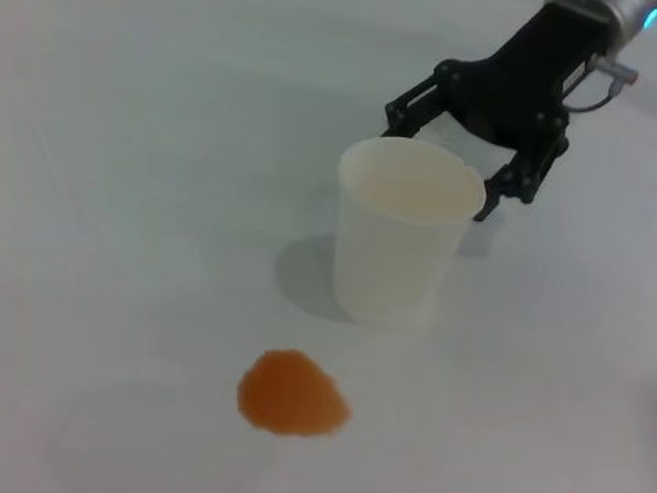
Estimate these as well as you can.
Relative to the camera, the white cup sits at a depth of forty-four centimetres.
A gripper closing on the white cup needs an opening of about six centimetres.
The physical length of the white cup comes to roughly ten centimetres.
The real width of the blot is roughly five centimetres.
Relative to the camera, the blot sits at a depth of forty centimetres.
